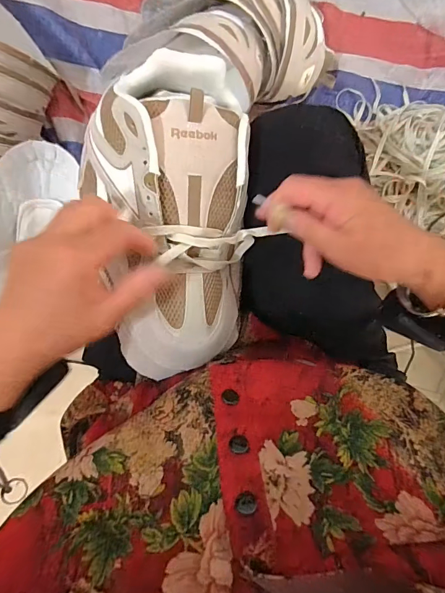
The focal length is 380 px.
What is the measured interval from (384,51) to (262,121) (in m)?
0.477

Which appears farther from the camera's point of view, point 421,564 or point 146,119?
point 146,119

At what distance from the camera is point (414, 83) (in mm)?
656

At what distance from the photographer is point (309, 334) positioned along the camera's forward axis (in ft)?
1.373

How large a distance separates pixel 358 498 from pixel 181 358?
0.600ft

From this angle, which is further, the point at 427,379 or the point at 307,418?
the point at 427,379

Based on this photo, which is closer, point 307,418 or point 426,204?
point 307,418

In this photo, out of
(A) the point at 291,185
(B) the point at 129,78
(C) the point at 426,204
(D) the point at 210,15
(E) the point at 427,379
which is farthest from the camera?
(E) the point at 427,379

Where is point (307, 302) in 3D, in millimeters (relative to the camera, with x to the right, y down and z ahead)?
(96, 5, 420)

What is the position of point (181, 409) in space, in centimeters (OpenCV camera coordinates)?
(-2.6, 7.4, 26.3)

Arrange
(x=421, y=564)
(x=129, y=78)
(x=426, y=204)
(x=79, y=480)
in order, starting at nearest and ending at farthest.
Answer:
1. (x=421, y=564)
2. (x=79, y=480)
3. (x=129, y=78)
4. (x=426, y=204)

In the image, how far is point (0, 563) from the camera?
0.221 metres

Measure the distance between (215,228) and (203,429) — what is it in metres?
0.170

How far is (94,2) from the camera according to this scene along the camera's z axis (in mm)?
642

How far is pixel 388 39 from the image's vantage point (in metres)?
0.640

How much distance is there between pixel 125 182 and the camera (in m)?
0.315

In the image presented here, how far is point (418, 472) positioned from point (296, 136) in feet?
1.001

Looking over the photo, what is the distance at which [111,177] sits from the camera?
0.321 metres

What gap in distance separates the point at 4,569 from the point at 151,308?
0.617 feet

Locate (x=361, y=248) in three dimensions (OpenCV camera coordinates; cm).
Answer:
(10.1, -3.6, 26.6)

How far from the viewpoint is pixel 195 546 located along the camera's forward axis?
0.690ft

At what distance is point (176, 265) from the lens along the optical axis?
12.97 inches

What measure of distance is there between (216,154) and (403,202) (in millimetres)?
439
